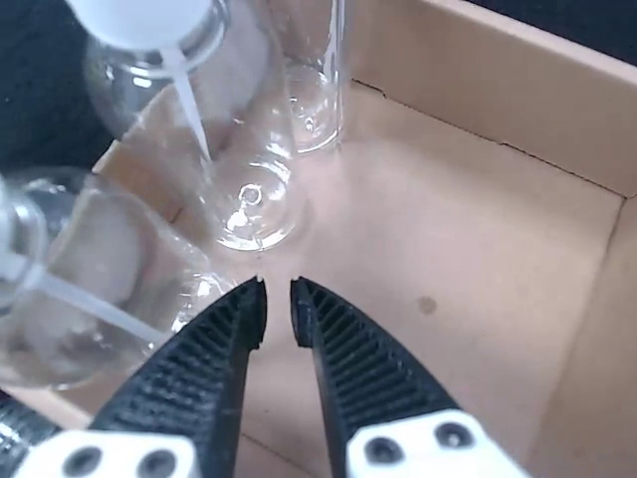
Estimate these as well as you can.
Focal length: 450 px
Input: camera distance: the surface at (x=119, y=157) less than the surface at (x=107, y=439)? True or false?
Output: false
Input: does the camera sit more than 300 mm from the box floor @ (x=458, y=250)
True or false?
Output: false
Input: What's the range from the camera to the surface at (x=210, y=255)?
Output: 182 mm
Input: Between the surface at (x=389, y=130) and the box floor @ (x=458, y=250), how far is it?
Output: 57 mm
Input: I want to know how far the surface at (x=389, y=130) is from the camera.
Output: 190 mm
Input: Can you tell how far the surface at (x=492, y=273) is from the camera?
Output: 172 mm
